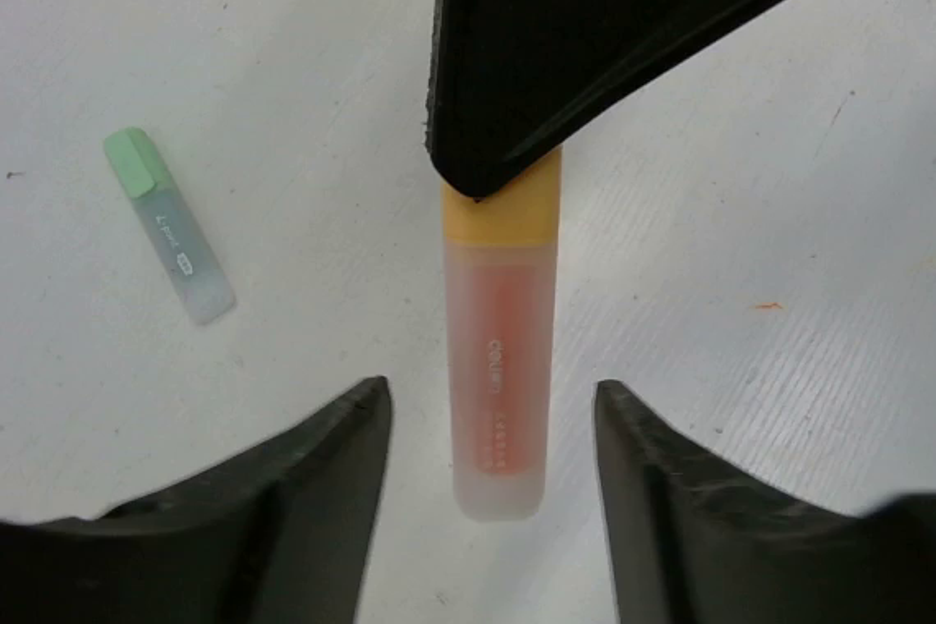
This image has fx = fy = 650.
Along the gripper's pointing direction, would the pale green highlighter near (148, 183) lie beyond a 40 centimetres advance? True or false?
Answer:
false
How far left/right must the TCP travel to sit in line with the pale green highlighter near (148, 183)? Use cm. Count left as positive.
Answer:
+18.3
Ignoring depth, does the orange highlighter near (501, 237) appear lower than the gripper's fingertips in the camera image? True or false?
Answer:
false
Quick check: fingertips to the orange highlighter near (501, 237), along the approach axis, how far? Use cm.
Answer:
1.0
